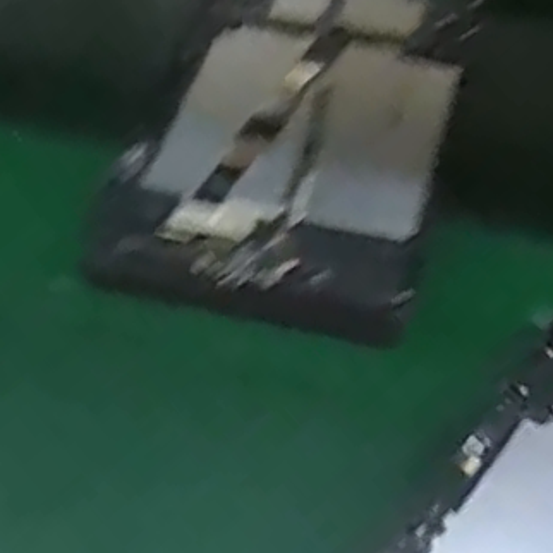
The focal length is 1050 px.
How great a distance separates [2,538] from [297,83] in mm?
277

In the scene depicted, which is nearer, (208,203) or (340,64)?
(208,203)

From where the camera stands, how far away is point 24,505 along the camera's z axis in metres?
0.53

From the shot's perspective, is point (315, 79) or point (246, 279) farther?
point (315, 79)

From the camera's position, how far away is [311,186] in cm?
48.8

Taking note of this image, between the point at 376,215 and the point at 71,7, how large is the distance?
0.42 metres

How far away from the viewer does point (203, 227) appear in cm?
47.7

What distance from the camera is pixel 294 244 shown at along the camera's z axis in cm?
46.6

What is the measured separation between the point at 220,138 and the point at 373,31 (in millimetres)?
116

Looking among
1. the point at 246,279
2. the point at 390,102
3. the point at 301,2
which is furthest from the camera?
the point at 301,2

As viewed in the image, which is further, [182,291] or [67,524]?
[67,524]

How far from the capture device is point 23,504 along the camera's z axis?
1.731 feet

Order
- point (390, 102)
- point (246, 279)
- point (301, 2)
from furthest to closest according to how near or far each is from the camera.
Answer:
point (301, 2) > point (390, 102) > point (246, 279)

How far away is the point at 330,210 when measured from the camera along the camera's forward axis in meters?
0.48

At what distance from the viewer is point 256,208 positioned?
48.2 centimetres

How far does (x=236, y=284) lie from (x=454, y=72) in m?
0.18

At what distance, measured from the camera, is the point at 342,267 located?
45.9 centimetres

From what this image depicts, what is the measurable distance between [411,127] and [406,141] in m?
0.01

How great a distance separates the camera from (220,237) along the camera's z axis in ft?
1.55

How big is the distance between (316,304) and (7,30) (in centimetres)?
44.8

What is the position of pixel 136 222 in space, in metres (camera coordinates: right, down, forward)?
(-0.064, -0.025, 0.480)

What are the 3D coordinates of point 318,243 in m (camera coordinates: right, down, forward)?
(0.018, -0.015, 0.468)

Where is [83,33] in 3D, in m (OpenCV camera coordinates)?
(-0.147, -0.185, 0.798)
